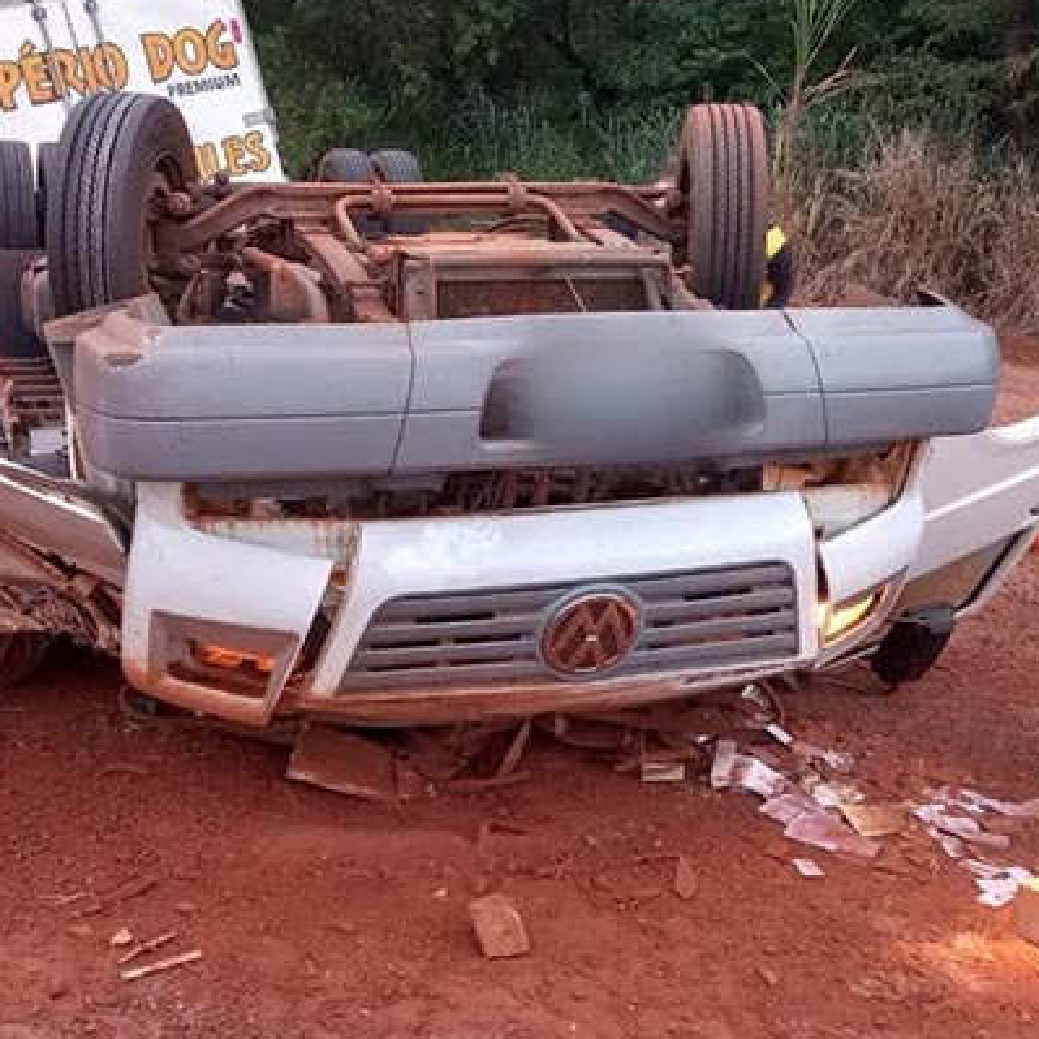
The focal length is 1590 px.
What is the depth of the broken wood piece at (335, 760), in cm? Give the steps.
Endpoints: (289, 756), (400, 781)
Real span ≈ 27.7 cm
Span in pixels = √((400 − 289)² + (781 − 756)²) = 114 px
Depth = focal length × real span / span in pixels = 1590 × 27.7 / 114 = 386.3 cm
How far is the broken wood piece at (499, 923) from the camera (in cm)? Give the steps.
Endpoints: (487, 894), (509, 959)
Real span ≈ 14.2 cm
Span in pixels = √((509 − 487)² + (959 − 894)²) = 69 px
Depth = focal length × real span / span in pixels = 1590 × 14.2 / 69 = 327.2 cm
